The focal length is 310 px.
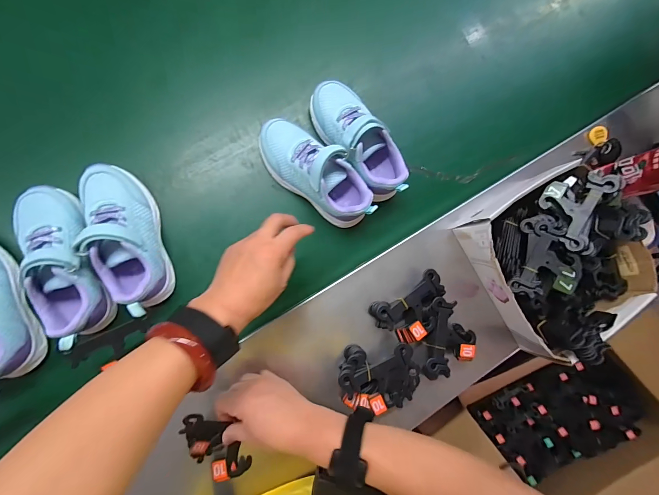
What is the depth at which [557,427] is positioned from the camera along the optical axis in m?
0.871

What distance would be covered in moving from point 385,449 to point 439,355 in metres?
0.175

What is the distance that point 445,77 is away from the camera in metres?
0.530

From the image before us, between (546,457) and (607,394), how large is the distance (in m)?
0.244

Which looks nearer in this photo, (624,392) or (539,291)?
(539,291)

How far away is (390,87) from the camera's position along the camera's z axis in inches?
20.45

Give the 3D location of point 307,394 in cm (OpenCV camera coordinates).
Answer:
(-3.4, 22.7, 48.2)

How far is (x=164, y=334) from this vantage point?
262mm

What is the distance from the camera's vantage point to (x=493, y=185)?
0.509m

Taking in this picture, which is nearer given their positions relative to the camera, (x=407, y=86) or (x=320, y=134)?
(x=320, y=134)

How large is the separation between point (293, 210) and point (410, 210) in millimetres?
184

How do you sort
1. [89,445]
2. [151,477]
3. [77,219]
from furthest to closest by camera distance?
1. [151,477]
2. [77,219]
3. [89,445]

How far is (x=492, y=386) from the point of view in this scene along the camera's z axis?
85.9cm

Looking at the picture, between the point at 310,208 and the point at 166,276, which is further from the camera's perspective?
the point at 310,208

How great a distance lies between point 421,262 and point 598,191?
0.797 ft

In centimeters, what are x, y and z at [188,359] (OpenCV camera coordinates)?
(-11.4, 9.1, 25.1)

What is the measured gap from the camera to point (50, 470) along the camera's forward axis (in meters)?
0.173

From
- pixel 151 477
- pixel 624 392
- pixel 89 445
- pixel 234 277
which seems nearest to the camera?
pixel 89 445

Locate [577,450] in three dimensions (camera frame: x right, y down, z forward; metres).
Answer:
(0.689, 0.565, 0.863)

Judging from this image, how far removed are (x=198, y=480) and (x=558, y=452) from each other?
95.9 cm

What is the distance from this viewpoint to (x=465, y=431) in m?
0.850

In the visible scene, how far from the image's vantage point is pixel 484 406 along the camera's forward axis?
90.4cm

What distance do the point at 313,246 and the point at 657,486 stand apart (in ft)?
3.759
